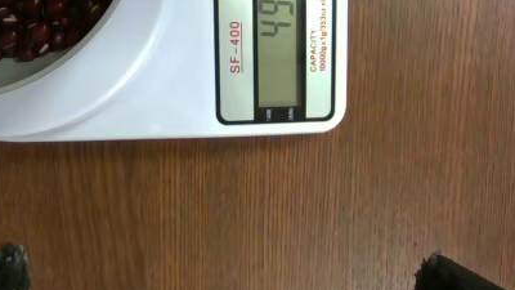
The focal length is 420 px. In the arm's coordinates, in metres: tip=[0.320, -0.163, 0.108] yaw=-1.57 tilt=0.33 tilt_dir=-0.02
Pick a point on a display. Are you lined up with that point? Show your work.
Display: at (278, 83)
Where the gripper would land: (226, 165)
Gap right in the picture ≈ 0.024 m
Gap up in the picture ≈ 0.042 m
Picture right, in the arm's axes = (cos(yaw), sin(yaw)) = (cos(-1.57), sin(-1.57)) = (0.001, -1.000)
Picture up, in the arm's axes = (-sin(yaw), cos(yaw)) = (1.000, 0.001)
Move = gap right × picture right + gap up × picture up = 0.024 × (0.001, -1.000) + 0.042 × (1.000, 0.001) = (0.042, -0.024) m
New position = tip + move = (0.320, -0.163) + (0.042, -0.024) = (0.362, -0.187) m
Length of the move = √(0.042² + (-0.024)²) = 0.048 m
Lined up (within 0.02 m)? 0.048 ≥ 0.02, so no
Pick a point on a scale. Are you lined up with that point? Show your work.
Scale: at (210, 61)
Where the gripper would land: (226, 165)
Gap right in the picture ≈ -0.007 m
Gap up in the picture ≈ 0.052 m
Picture right, in the arm's axes = (cos(yaw), sin(yaw)) = (cos(-1.57), sin(-1.57)) = (0.001, -1.000)
Picture up, in the arm's axes = (-sin(yaw), cos(yaw)) = (1.000, 0.001)
Move = gap right × picture right + gap up × picture up = -0.007 × (0.001, -1.000) + 0.052 × (1.000, 0.001) = (0.052, 0.007) m
New position = tip + move = (0.320, -0.163) + (0.052, 0.007) = (0.372, -0.156) m
Length of the move = √(0.052² + 0.007²) = 0.052 m
Lined up (within 0.02 m)? 0.052 ≥ 0.02, so no
